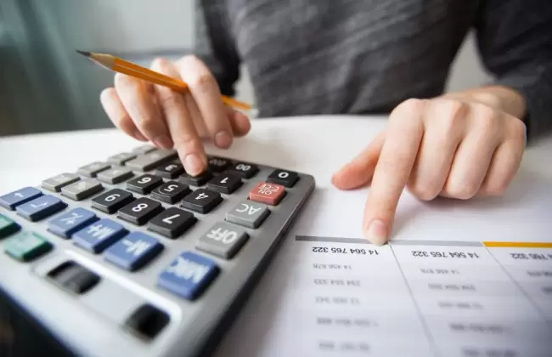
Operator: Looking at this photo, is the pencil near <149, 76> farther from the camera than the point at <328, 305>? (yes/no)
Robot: Yes
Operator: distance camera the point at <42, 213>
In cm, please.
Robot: 19.8
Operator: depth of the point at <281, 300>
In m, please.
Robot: 0.164
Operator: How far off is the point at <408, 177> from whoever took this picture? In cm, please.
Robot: 22.8
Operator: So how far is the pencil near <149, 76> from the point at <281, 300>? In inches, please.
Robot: 8.0
